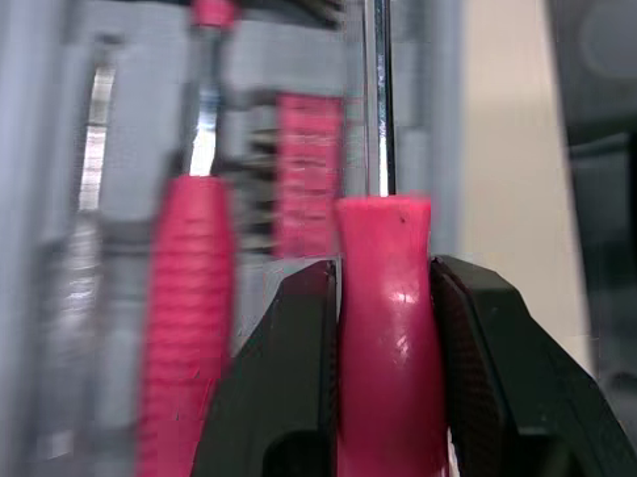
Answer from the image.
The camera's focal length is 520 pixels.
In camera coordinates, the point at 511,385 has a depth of six centimetres.
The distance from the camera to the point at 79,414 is fourteen centimetres.
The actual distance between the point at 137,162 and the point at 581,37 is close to twenty-six centimetres.
